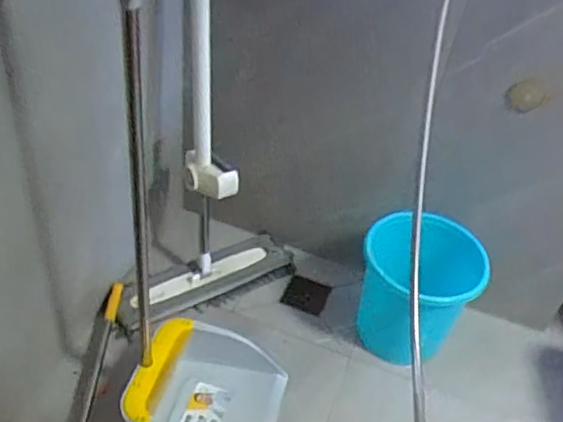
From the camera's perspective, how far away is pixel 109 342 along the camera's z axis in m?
1.160

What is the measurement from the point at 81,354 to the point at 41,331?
0.104m

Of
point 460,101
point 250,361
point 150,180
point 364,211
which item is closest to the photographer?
point 460,101

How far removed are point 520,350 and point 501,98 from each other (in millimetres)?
539

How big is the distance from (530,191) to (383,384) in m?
0.472

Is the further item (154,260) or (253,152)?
(154,260)

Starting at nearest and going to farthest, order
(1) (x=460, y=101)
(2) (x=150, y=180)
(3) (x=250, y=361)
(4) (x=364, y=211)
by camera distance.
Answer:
(1) (x=460, y=101), (3) (x=250, y=361), (2) (x=150, y=180), (4) (x=364, y=211)

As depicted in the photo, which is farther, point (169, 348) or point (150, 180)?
point (150, 180)

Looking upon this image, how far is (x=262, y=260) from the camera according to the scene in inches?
52.36

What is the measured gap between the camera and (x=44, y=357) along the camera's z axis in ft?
3.435

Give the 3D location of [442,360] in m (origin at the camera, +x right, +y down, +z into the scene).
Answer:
(0.327, 0.303, 1.182)

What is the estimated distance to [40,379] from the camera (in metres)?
1.021

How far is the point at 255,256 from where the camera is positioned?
4.354 ft

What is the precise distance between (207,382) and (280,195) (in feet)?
1.420

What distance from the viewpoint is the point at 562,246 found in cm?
113.2

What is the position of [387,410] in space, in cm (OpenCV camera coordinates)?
(20.4, 38.5, 112.4)

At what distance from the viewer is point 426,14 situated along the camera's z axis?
104.1 cm

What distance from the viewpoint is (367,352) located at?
1224 millimetres

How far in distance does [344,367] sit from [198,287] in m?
0.351

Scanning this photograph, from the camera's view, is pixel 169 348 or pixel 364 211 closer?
pixel 169 348

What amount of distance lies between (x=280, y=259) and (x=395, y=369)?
1.167 ft

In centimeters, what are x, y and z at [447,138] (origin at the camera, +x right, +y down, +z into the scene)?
(29.9, -13.1, 106.2)

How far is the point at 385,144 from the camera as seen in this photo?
4.263 feet
